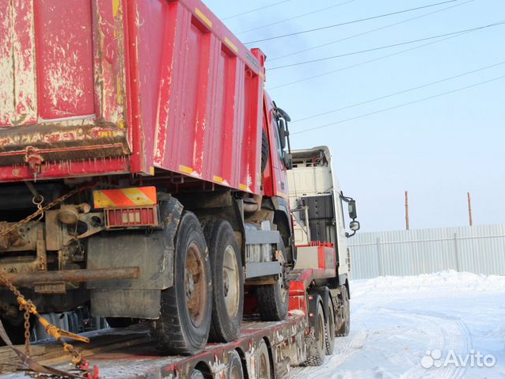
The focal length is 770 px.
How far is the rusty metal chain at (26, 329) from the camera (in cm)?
503.5
